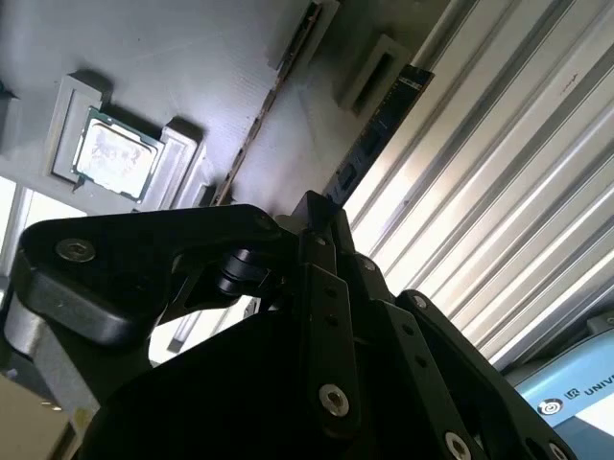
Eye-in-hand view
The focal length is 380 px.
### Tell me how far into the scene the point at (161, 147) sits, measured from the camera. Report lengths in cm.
18.8

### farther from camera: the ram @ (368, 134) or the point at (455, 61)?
point at (455, 61)

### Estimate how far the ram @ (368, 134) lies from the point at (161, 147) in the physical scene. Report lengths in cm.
10.5

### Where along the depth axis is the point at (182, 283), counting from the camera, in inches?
3.6

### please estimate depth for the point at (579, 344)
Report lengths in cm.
25.3

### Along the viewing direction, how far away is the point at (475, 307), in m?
0.264

